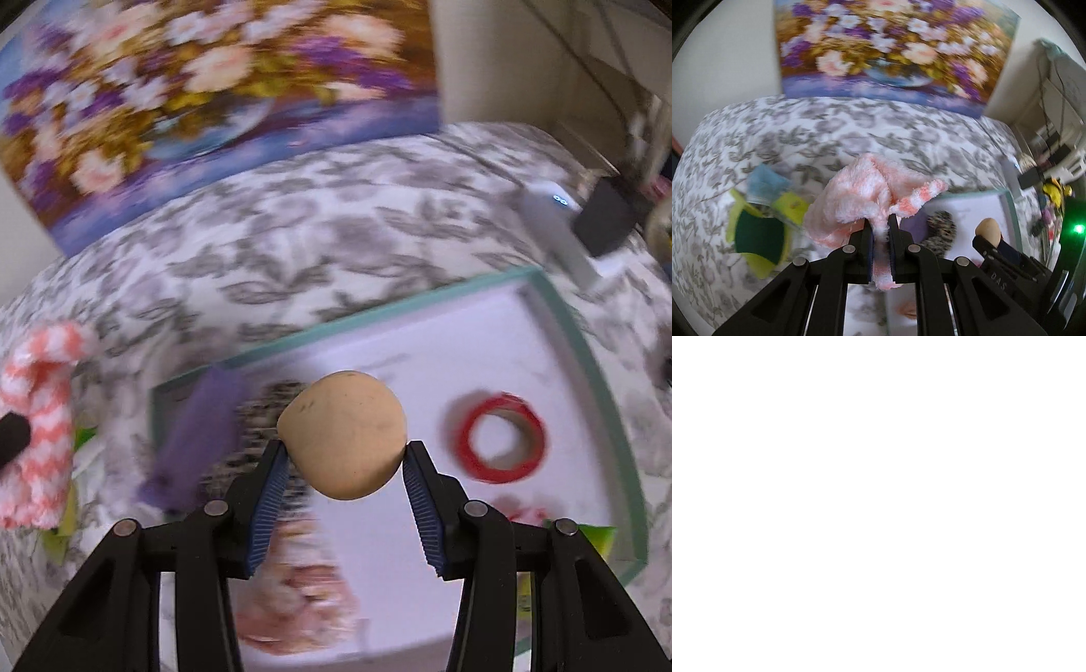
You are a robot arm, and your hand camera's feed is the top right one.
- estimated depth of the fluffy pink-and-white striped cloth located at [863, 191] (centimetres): 13.1
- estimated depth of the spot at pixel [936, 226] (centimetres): 20.5
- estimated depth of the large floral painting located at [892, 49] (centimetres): 26.9
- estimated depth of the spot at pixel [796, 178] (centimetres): 25.8
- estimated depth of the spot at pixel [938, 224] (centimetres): 20.6
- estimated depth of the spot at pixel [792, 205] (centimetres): 20.0
